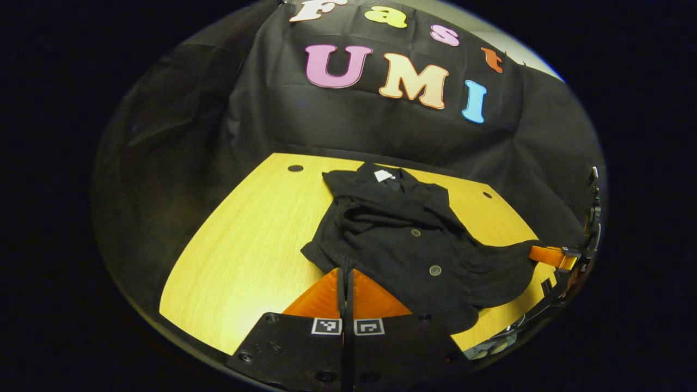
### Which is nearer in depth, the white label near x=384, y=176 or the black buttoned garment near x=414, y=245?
the black buttoned garment

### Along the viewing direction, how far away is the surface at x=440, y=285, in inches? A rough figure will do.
8 inches

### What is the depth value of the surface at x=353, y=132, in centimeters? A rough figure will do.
73 centimeters

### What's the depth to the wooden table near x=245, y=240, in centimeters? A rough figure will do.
26 centimeters

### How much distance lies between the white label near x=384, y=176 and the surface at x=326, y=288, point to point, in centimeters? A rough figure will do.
47 centimeters

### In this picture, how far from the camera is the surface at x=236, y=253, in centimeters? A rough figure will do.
23 centimeters

